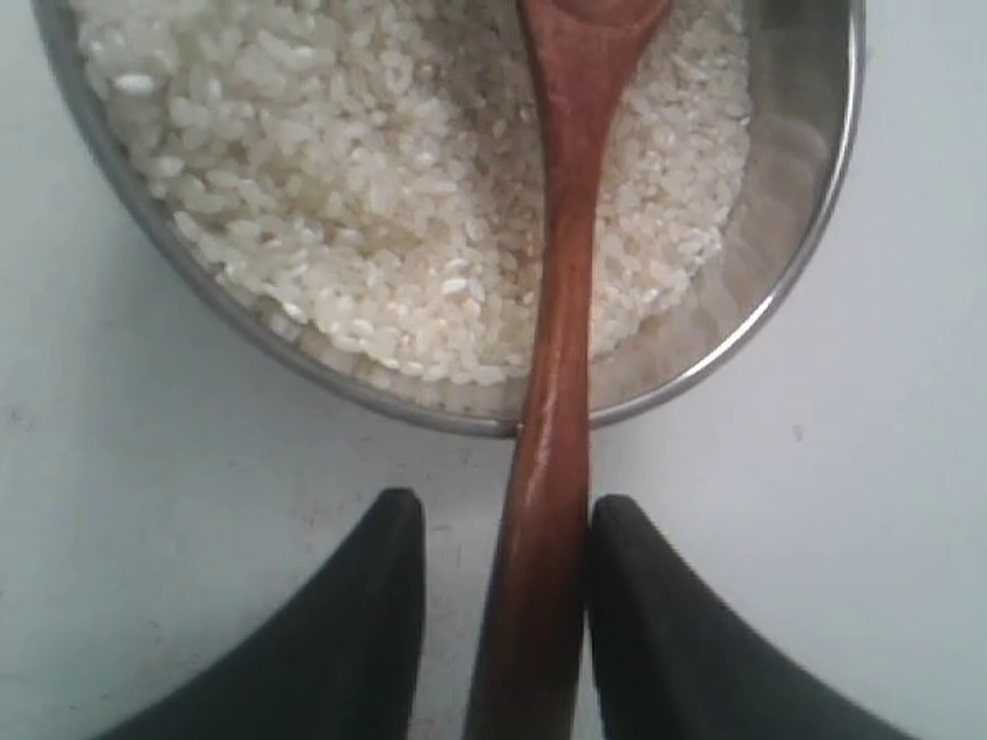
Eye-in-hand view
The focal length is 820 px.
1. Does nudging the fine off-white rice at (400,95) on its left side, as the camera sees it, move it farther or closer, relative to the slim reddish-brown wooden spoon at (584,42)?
closer
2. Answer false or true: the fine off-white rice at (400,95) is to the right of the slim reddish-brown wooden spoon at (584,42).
false
